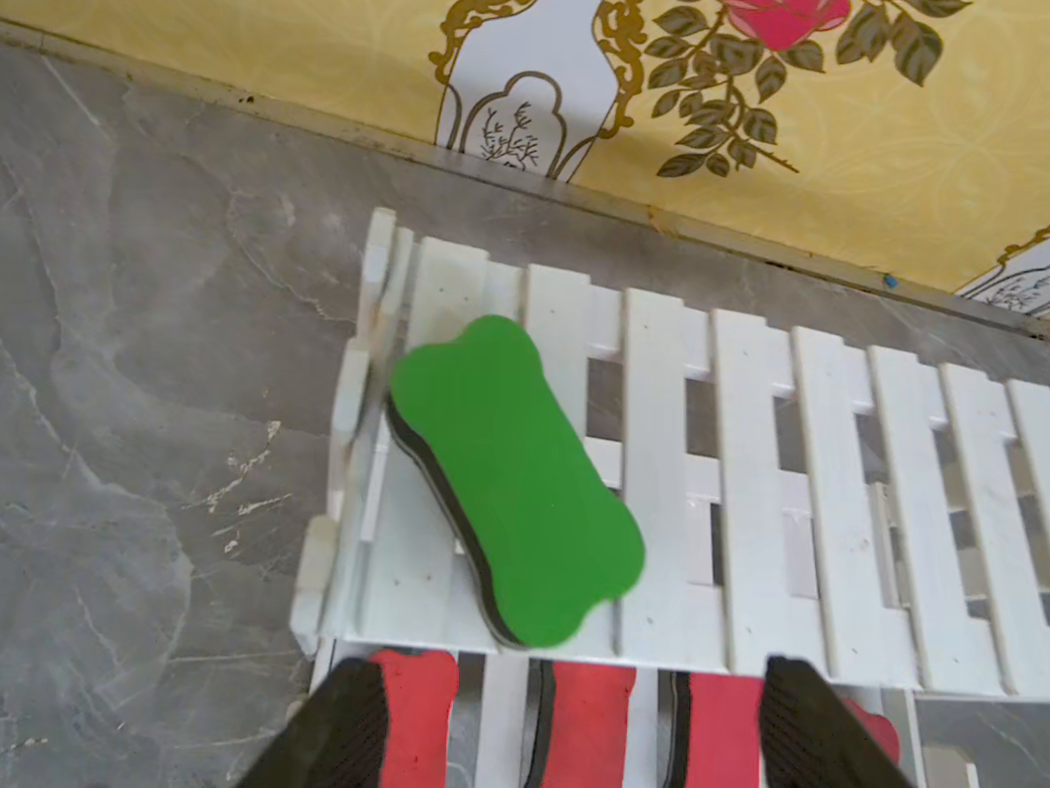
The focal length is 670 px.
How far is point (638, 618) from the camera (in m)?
0.17
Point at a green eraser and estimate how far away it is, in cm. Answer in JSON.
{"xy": [548, 528], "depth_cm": 15.5}
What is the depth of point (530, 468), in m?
0.16
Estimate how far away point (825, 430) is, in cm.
21.4
